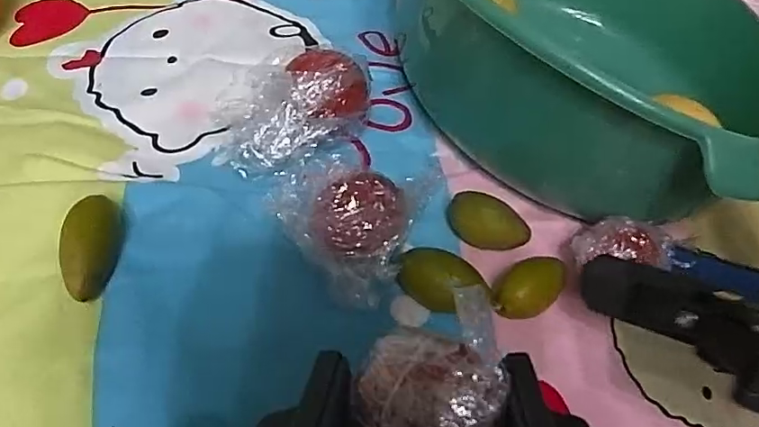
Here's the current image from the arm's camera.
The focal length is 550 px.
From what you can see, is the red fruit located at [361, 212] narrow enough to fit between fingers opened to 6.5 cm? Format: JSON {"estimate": true}
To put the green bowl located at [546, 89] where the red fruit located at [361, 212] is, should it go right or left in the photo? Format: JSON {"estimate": "left"}
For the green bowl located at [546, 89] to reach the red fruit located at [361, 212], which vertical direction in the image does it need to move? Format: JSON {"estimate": "down"}
